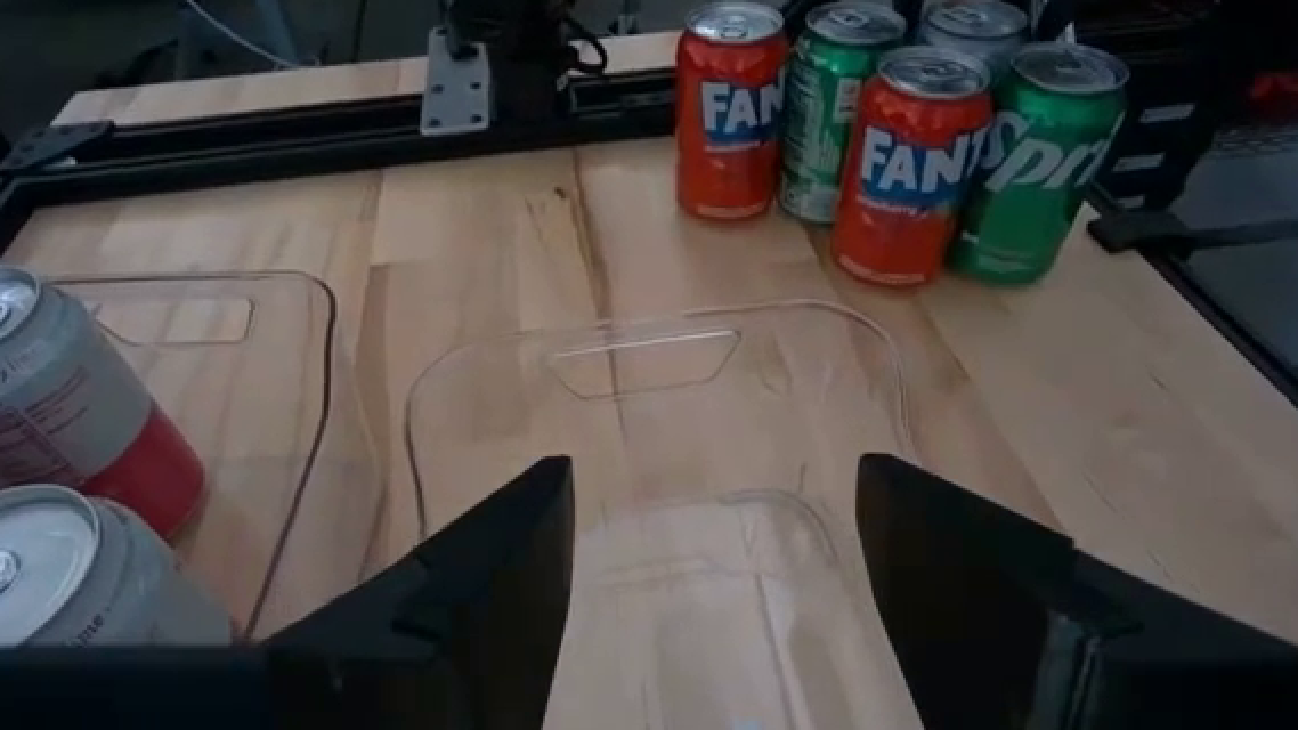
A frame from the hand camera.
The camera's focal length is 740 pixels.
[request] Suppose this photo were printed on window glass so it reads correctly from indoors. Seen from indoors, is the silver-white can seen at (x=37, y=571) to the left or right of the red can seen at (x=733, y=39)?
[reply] Left.
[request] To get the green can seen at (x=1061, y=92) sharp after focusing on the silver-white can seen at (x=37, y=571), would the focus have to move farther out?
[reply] Yes.
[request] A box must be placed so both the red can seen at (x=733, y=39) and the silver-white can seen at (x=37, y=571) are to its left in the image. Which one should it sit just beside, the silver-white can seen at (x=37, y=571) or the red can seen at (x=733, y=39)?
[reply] The red can.
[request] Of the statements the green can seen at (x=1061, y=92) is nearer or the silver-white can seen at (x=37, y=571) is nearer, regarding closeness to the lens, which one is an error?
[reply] The green can is nearer.
